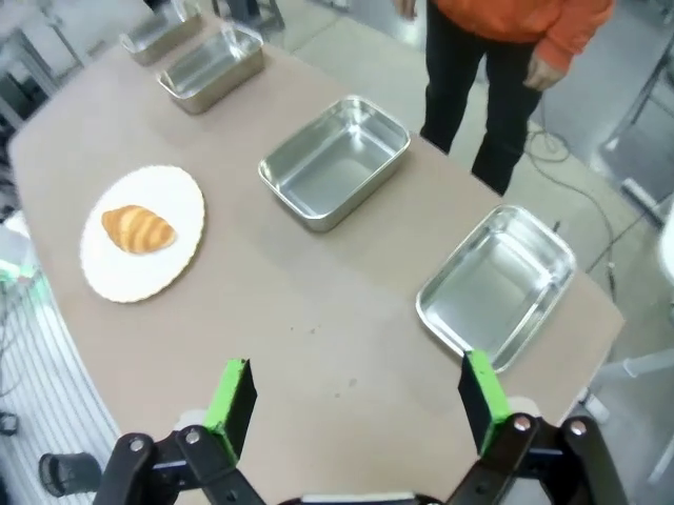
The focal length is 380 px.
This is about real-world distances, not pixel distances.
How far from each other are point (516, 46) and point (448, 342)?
716mm

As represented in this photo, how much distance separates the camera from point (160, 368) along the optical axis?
17.60 inches

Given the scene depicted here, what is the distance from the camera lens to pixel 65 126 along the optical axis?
0.654 m

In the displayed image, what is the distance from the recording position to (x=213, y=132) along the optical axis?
0.583 m

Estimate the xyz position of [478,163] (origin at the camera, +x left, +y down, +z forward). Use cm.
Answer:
(-49.7, -34.1, 124.7)

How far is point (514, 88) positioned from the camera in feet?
2.755

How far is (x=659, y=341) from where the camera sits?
1168mm

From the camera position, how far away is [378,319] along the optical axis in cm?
44.6

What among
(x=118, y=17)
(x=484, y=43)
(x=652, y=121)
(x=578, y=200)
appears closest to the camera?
(x=484, y=43)

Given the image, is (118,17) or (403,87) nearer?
(403,87)

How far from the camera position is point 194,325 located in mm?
465

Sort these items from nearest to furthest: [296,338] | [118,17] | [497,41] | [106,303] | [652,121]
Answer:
1. [296,338]
2. [106,303]
3. [497,41]
4. [652,121]
5. [118,17]

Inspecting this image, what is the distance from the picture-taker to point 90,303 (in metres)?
0.492

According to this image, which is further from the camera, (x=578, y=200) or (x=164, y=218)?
(x=578, y=200)

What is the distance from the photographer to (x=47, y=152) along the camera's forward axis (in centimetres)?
63.5

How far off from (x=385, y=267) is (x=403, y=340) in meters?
0.093

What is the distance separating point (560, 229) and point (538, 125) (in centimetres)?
57.1

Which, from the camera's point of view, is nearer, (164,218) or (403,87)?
(164,218)

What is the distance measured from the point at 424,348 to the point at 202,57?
64.7 centimetres

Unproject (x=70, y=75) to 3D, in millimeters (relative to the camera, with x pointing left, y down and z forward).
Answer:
(2170, -1504, 2264)

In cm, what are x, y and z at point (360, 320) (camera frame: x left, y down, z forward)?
(-2.8, 7.1, 44.7)

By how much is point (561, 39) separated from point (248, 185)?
67.2 cm

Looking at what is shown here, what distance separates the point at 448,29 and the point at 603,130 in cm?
133.8
